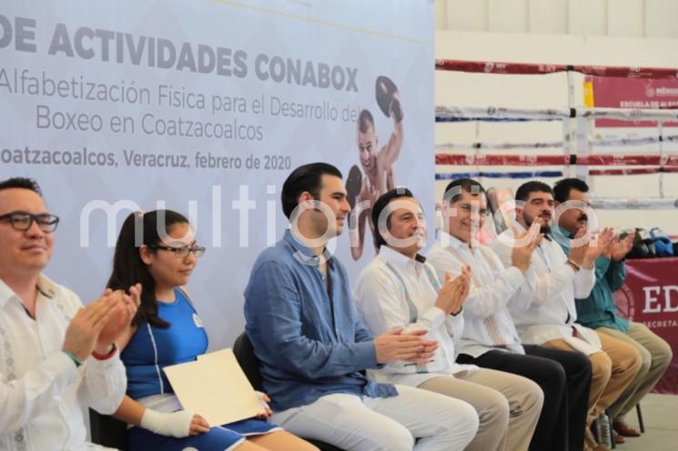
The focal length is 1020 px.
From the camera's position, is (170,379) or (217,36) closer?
(170,379)

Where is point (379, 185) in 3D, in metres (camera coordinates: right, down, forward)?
(0.19, -0.19, 4.77)

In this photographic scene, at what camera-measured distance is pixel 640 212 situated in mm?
12094

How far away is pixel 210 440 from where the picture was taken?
2848mm

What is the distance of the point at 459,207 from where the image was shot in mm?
4379

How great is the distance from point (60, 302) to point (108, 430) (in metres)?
0.47

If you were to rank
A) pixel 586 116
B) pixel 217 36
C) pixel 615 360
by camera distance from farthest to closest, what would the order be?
pixel 586 116
pixel 615 360
pixel 217 36

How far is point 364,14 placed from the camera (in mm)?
4645

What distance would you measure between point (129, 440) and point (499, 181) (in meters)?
8.44

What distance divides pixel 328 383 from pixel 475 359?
110cm

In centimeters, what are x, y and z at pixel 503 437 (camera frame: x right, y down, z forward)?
(62, 80, 381)

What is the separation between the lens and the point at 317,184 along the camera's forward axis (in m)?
3.52

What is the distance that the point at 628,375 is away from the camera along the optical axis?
496 centimetres

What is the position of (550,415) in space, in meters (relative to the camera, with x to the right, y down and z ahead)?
(0.89, 0.80, 4.28)

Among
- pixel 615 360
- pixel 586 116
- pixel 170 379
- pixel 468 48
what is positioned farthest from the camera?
pixel 468 48

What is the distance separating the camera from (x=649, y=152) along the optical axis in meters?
11.9

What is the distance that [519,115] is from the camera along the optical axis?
21.0 ft

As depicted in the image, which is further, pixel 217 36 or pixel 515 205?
pixel 515 205

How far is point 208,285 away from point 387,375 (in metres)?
0.77

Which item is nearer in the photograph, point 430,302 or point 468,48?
point 430,302

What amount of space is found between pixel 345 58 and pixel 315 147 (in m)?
0.46

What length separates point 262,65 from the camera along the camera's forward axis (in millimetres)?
4117

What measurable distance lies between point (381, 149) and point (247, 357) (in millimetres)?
1638
